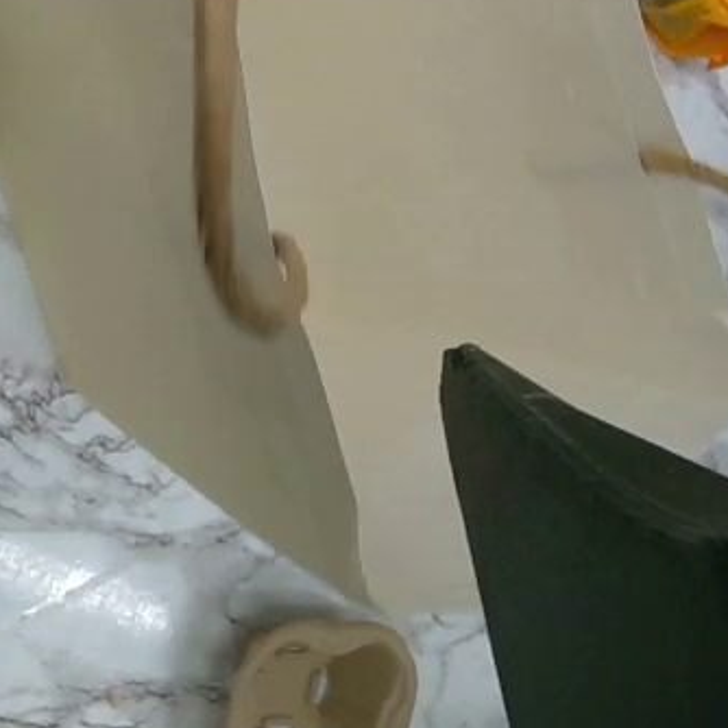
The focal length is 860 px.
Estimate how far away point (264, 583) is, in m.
0.452
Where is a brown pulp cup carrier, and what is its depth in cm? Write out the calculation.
Position in the image: (323, 687)
Opposite edges: (232, 695), (415, 695)
Span in pixels = 415 - 232 = 183 px
Actual span ≈ 9.5 cm
Distance = focal length · actual span / span in pixels = 860 · 9.5 / 183 = 44.6 cm
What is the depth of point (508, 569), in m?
0.112
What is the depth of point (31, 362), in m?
0.397
